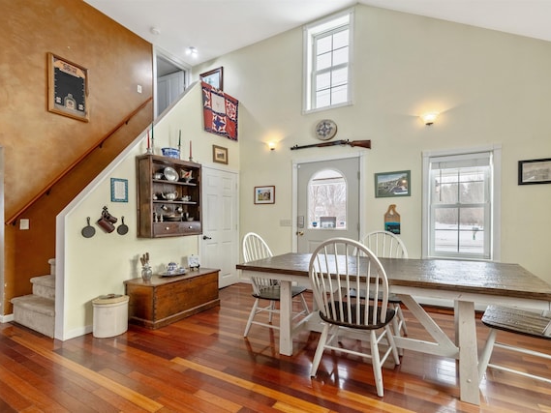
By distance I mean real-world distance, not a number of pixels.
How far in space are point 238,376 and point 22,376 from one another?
1.56 metres

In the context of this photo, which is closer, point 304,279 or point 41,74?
point 304,279

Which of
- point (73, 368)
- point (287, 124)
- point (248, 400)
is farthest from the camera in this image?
point (287, 124)

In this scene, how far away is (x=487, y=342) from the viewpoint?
6.72 feet

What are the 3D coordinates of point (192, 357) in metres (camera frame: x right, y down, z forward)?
(-0.68, 1.23, 2.45)

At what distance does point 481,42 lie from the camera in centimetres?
367

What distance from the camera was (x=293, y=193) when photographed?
16.0 feet

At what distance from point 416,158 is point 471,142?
61 cm

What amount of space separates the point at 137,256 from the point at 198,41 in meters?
4.02

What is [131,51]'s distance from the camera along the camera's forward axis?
16.3 feet

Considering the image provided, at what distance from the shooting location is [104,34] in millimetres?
4511

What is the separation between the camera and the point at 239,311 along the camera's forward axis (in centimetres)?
365

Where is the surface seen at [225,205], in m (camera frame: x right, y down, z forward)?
(-0.85, -0.02, 5.07)

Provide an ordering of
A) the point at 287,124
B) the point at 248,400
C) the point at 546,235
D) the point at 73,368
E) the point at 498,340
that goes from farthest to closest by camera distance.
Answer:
the point at 287,124
the point at 546,235
the point at 498,340
the point at 73,368
the point at 248,400

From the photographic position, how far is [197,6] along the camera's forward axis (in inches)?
177

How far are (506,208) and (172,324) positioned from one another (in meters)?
4.00

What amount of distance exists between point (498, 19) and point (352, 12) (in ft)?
6.24

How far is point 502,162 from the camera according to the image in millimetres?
3580

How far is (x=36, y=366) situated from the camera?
7.53 feet

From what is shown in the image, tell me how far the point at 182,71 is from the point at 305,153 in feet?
11.6

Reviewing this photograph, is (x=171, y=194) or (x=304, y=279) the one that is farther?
(x=171, y=194)

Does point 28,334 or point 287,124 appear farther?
point 287,124

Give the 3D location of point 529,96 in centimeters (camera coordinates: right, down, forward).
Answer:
(286, -125, 346)
